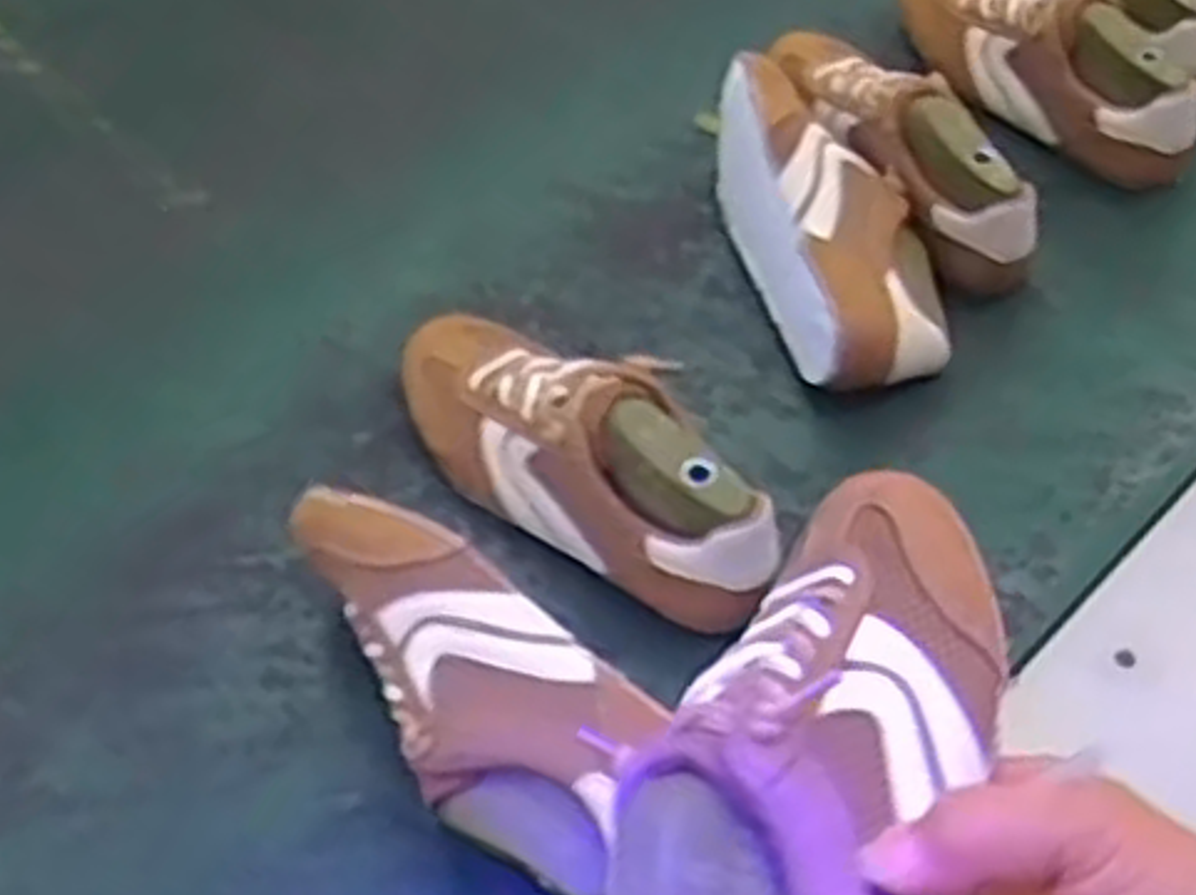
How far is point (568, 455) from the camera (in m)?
0.681
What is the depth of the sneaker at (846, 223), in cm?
83.8
